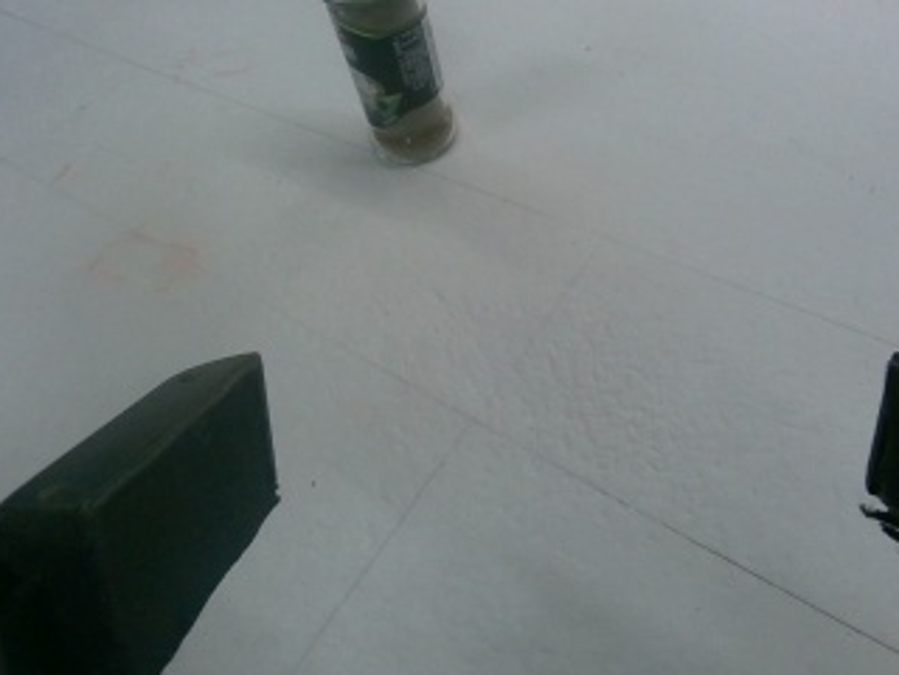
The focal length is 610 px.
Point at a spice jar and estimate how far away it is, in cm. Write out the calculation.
Location: (408, 82)
Opposite edges: (358, 87), (438, 61)
Size in the image = √((438 - 358)² + (87 - 61)²) = 84 px
Actual size ≈ 3.4 cm
Distance from the camera = focal length × actual size / size in the image = 610 × 3.4 / 84 = 24.7 cm
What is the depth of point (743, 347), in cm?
20.5
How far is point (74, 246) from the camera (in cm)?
27.2
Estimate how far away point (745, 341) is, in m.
0.205
